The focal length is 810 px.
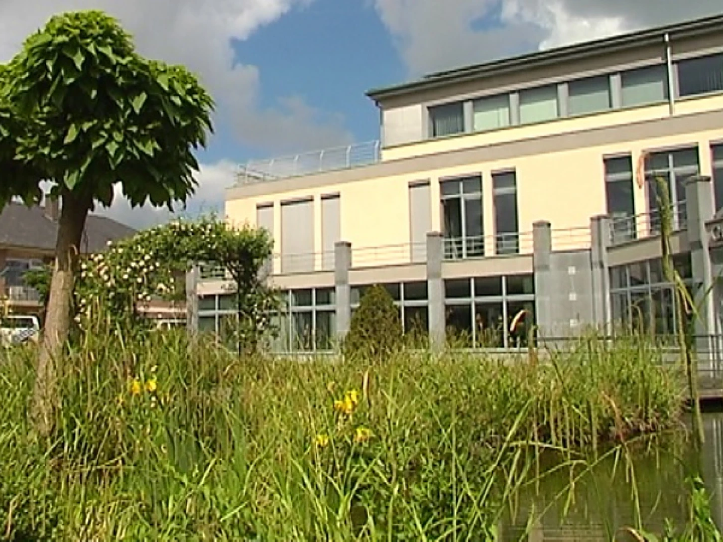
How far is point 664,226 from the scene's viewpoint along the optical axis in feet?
9.35

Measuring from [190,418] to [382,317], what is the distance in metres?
13.0

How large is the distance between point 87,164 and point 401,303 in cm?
2009

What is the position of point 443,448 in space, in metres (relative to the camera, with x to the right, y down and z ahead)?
(0.38, 0.84, 3.83)

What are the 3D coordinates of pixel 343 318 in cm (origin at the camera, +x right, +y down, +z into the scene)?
(-54, 145, 2475)

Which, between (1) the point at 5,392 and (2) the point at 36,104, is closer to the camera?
(2) the point at 36,104

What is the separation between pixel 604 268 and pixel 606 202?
2.22m

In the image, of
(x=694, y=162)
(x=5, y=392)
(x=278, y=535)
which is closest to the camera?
(x=278, y=535)

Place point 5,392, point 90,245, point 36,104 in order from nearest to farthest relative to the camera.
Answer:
point 36,104, point 5,392, point 90,245

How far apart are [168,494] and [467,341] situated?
21.1ft

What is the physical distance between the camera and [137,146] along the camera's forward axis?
14.1ft

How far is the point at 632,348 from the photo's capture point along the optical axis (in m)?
9.34

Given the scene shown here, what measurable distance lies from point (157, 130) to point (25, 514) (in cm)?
216

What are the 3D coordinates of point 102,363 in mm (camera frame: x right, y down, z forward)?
(-1690, 601, 5289)

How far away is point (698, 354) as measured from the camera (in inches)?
599

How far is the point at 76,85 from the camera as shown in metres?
4.29

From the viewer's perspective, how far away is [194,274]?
92.0ft

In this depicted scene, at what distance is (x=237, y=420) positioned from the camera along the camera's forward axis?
440cm

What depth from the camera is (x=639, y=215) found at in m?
21.0

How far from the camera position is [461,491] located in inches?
131

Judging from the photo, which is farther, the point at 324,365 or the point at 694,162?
the point at 694,162

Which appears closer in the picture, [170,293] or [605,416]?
[605,416]

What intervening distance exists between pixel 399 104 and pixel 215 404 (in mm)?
22862
